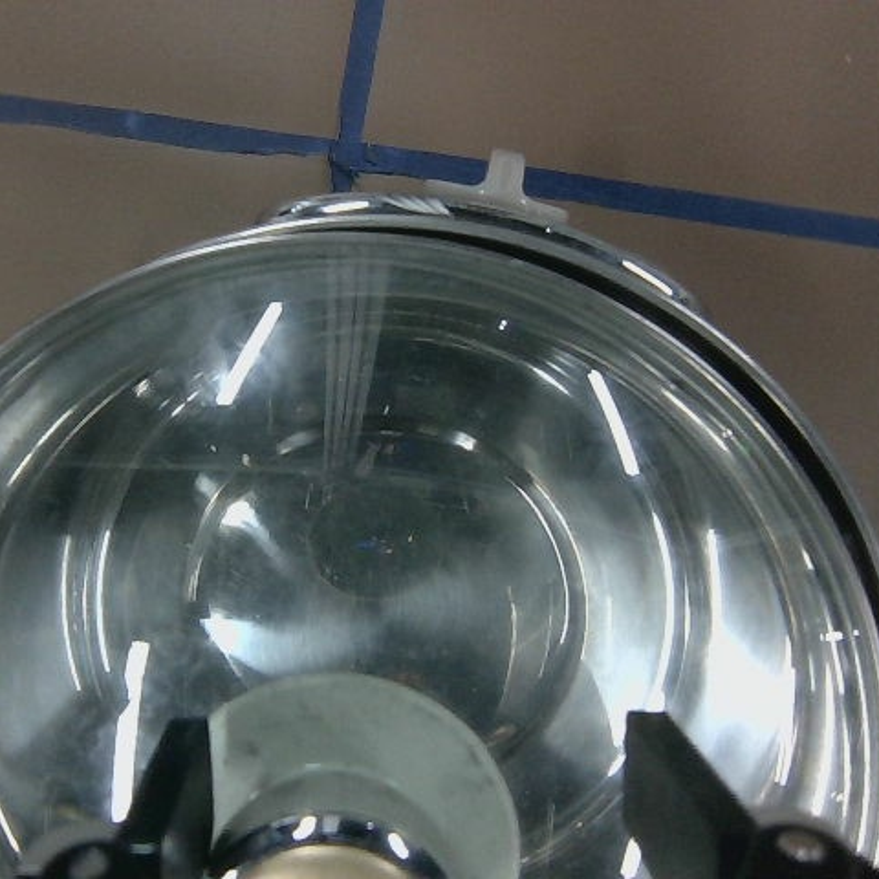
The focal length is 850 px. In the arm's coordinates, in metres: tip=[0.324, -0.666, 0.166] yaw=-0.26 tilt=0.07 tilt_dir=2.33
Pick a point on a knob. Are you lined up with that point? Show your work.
Knob: at (350, 771)
Where the gripper would land: (416, 746)
Gap right in the image: about -0.012 m
Gap up in the image: about 0.001 m
Image right, in the arm's axes = (cos(yaw), sin(yaw)) = (cos(-0.26), sin(-0.26)) = (0.966, -0.257)
Image up, in the arm's axes = (-sin(yaw), cos(yaw)) = (0.257, 0.966)
Move = gap right * image right + gap up * image up = -0.012 * (0.966, -0.257) + 0.001 * (0.257, 0.966) = (-0.011, 0.004) m
New position = tip + move = (0.324, -0.666) + (-0.011, 0.004) = (0.313, -0.662) m
Distance to move = sqrt((-0.011)^2 + 0.004^2) = 0.012 m
Lined up (within 0.02 m)? 0.012 < 0.02, so yes
